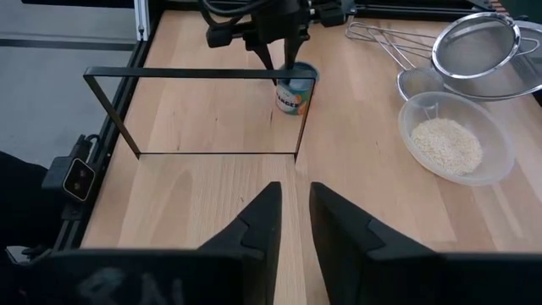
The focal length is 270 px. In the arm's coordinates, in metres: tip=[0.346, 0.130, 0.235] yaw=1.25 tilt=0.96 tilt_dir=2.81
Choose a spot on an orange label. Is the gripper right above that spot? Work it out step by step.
Orange label: at (290, 97)
Where the gripper would land: (277, 283)
Offset right in the image: about 0.024 m
Offset up in the image: about 0.262 m
Image right, in the arm's axes = (cos(yaw), sin(yaw)) = (cos(1.25), sin(1.25)) = (0.315, 0.949)
Image up, in the arm's axes = (-sin(yaw), cos(yaw)) = (-0.949, 0.315)
Move = offset right * image right + offset up * image up = 0.024 * (0.315, 0.949) + 0.262 * (-0.949, 0.315) = (-0.241, 0.105) m
Goal = tip + move = (0.346, 0.130) + (-0.241, 0.105) = (0.105, 0.235) m
Distance to move = sqrt((-0.241)^2 + 0.105^2) = 0.263 m
Lined up (within 0.02 m)? 0.263 >= 0.02, so no
